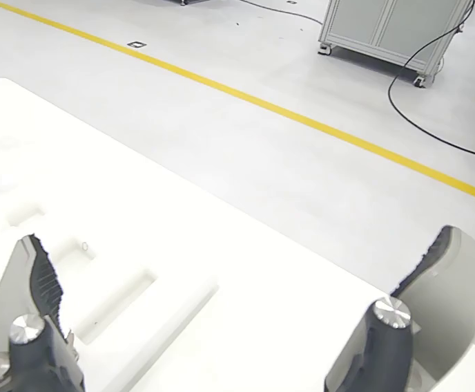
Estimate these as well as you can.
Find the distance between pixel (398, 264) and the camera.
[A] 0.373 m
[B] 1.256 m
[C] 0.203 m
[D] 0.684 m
B
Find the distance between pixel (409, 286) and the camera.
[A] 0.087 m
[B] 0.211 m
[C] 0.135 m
A
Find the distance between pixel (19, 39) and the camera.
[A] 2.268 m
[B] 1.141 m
A
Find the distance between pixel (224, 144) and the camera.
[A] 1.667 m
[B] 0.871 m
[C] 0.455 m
A
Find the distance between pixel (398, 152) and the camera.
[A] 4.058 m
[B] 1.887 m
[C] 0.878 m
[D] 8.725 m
B
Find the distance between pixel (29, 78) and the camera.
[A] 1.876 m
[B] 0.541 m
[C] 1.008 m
A
